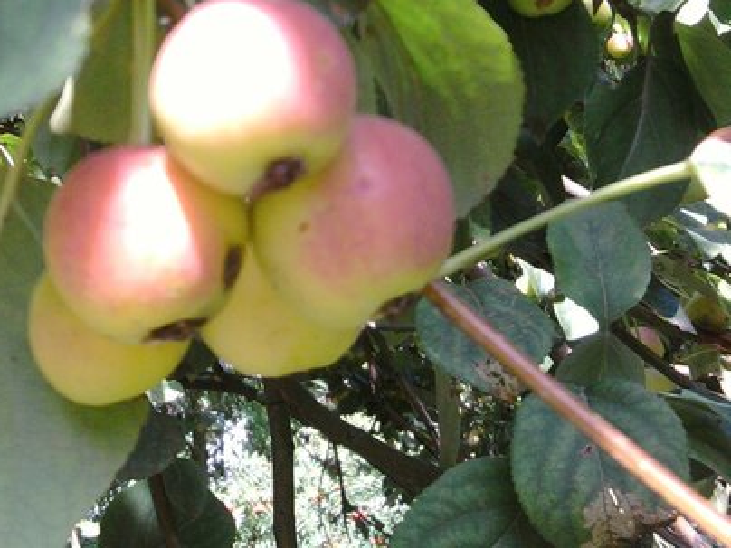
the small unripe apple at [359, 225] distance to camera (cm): 18.2
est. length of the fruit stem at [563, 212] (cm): 3.7
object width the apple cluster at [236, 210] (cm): 4.6
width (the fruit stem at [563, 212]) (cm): 0.2
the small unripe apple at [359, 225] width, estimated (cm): 2.3
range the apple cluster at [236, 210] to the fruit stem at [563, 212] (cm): 5.6
